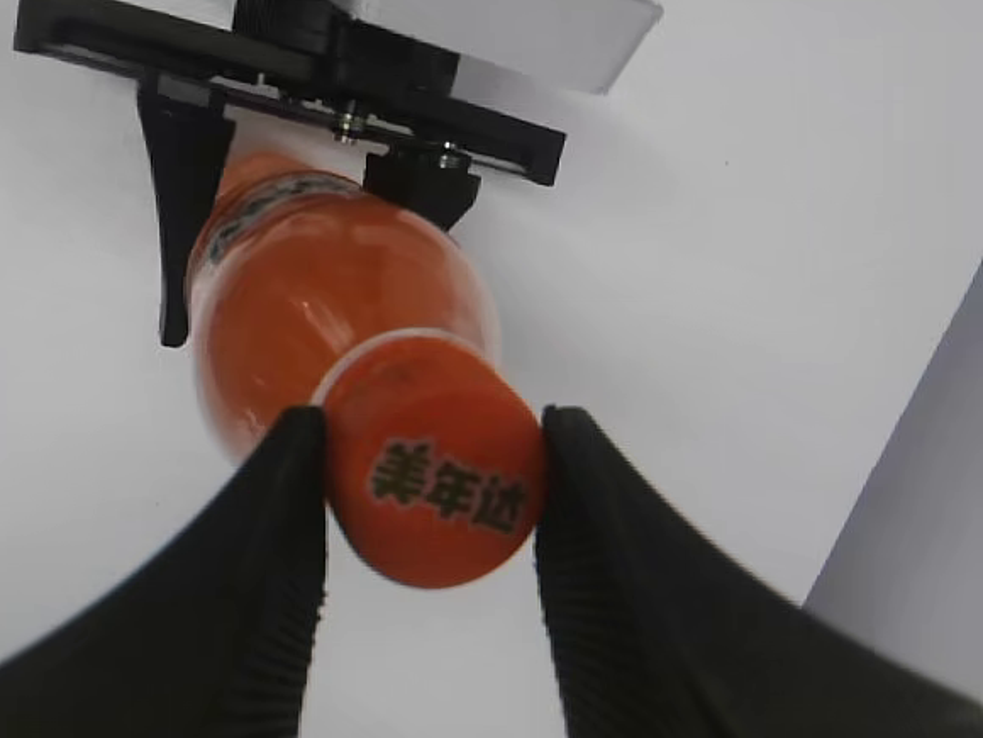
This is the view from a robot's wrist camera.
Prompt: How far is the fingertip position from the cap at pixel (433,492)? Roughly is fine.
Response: 16 mm.

